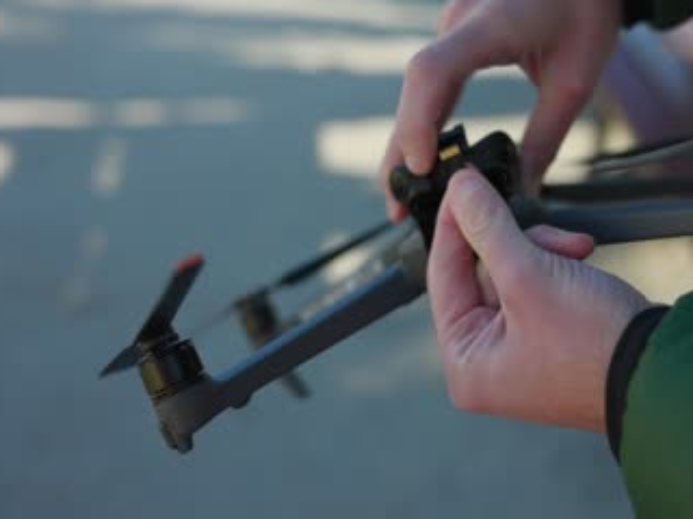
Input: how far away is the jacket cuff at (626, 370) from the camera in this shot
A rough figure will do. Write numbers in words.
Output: Fifty-seven centimetres
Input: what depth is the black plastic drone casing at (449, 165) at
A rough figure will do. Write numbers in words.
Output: Seventy-one centimetres
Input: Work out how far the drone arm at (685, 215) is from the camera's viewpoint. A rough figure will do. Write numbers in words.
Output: Sixty-four centimetres
